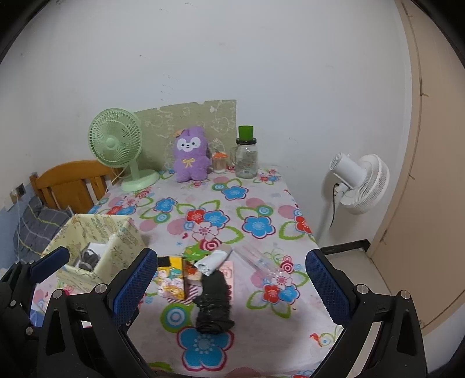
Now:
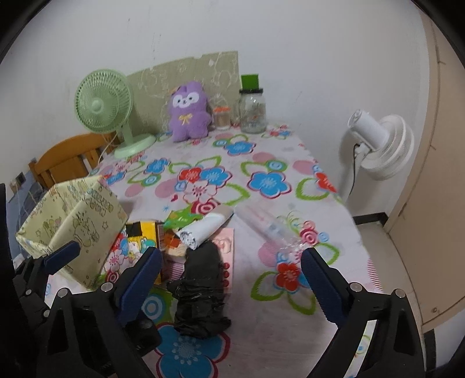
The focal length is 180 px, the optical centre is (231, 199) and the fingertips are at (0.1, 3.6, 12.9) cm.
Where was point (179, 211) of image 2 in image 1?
[190, 247]
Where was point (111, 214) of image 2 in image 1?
[136, 246]
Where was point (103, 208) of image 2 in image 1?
[131, 242]
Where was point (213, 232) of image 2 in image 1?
[219, 264]
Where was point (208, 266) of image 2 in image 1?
[218, 286]
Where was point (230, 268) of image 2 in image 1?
[232, 288]
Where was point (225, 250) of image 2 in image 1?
[227, 276]
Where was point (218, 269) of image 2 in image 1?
[225, 288]
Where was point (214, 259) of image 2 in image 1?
[222, 281]
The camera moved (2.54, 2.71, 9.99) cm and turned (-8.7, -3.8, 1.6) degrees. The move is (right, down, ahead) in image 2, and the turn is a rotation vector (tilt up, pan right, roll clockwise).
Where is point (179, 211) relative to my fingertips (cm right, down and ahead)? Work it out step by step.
Match in image 1: (190, 247)
Lens distortion: small
With the camera's turn undone = (190, 247) rotated by (8.7, 3.8, -1.6) degrees = (204, 219)
Parallax in x = 204 − 179 = 25 px
Pixels from centre = 204 − 231 = -27 px
Depth = (focal length × move right − pixels from centre × move ahead) ÷ parallax = (180 × 2.54 − (-27) × 9.99) ÷ 25 = (457.2 − (-269.73)) ÷ 25 = 726.93 ÷ 25 = 29.1 cm
Right of the camera ≈ -8.6 cm
Down from the camera ≈ 2.0 cm
Offset = (right, down, depth) − fingertips = (-8.6, 2.0, 29.1) − (0.1, 3.6, 12.9) = (-8.7, -1.6, 16.2) cm
Between the fingers? no
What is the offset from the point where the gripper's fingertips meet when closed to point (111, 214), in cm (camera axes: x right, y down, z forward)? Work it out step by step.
Match in image 1: (136, 246)
Lens distortion: too large to triangulate
Depth ≈ 24.2 cm
Right of the camera ≈ -19.4 cm
Down from the camera ≈ 2.4 cm
Offset = (right, down, depth) − fingertips = (-19.4, 2.4, 24.2) − (0.1, 3.6, 12.9) = (-19.5, -1.2, 11.3) cm
Between the fingers? no
